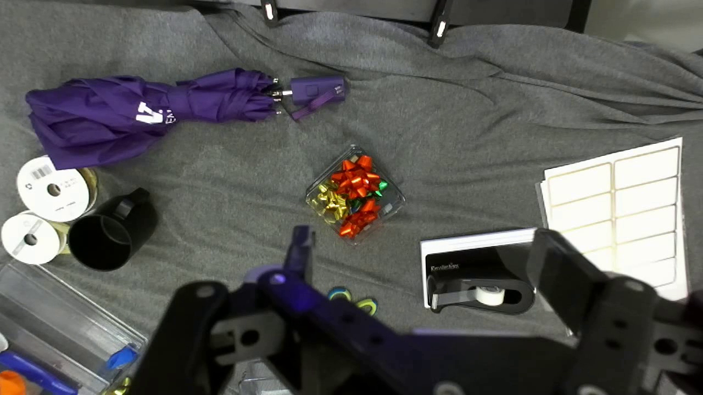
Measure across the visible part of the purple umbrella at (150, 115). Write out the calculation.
True span ≈ 30.1 cm
Edges: (34, 128), (273, 103)
Apparent span = √((273 - 34)² + (128 - 103)²) = 240 px
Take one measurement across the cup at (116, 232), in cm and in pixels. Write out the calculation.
True span ≈ 8.5 cm
Edges: (100, 206), (131, 256)
Apparent span = √((131 - 100)² + (256 - 206)²) = 59 px
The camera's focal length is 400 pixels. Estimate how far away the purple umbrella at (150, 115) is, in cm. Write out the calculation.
Distance from the camera = focal length · true span / apparent span = 400 · 30.1 / 240 = 50.2 cm
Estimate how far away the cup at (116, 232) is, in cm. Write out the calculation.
Distance from the camera = focal length · true span / apparent span = 400 · 8.5 / 59 = 57.6 cm
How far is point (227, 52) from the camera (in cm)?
55.7
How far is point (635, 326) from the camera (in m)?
0.09
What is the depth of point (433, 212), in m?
0.65
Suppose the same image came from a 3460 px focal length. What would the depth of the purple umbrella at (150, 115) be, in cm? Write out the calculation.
Distance from the camera = focal length · true span / apparent span = 3460 · 30.1 / 240 = 433.9 cm
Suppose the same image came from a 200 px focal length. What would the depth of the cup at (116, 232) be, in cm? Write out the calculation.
Distance from the camera = focal length · true span / apparent span = 200 · 8.5 / 59 = 28.8 cm
